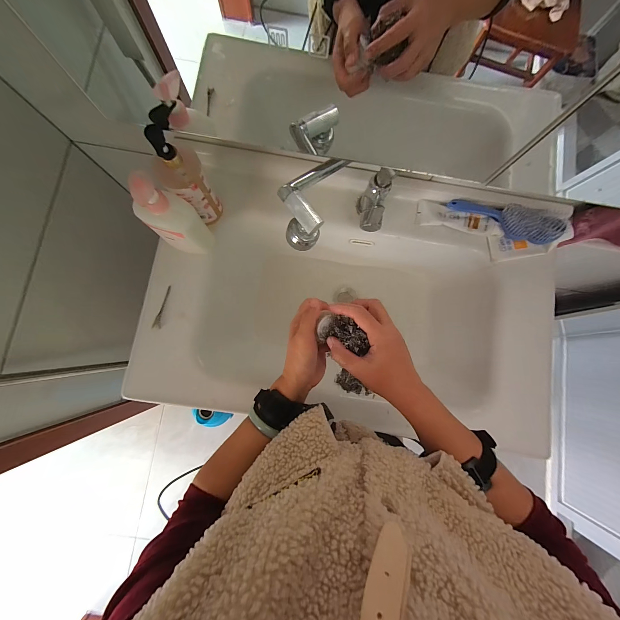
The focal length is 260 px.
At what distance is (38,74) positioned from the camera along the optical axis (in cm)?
50.6

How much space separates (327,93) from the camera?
595 millimetres

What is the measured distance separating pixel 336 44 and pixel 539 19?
152.7 cm

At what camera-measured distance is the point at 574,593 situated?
0.188 meters

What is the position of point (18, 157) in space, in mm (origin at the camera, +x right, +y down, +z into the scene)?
(-535, -279, 483)

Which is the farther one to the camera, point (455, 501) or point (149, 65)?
point (149, 65)

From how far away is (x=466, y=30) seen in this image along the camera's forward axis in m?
0.566

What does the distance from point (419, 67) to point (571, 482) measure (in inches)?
72.37

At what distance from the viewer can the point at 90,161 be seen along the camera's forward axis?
0.636 meters

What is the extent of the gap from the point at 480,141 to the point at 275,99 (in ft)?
1.644

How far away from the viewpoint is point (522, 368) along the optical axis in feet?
1.799

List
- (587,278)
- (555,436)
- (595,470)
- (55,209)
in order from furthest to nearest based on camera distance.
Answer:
(555,436), (595,470), (587,278), (55,209)

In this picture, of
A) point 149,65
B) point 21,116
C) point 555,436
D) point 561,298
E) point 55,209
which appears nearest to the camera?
point 21,116

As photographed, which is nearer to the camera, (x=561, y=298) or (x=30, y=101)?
(x=30, y=101)

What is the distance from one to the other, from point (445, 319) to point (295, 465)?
1.597 ft

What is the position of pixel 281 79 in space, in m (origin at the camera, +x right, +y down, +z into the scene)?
(-0.064, -0.512, 0.587)

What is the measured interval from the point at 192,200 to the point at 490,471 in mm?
552

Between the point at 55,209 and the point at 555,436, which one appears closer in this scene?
the point at 55,209

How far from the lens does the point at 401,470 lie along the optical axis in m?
0.260

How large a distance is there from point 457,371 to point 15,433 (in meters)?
0.953

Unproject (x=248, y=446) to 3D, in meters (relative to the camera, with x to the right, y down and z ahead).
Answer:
(-0.077, 0.172, 0.333)

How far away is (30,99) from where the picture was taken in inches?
19.57

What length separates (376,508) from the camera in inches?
8.54
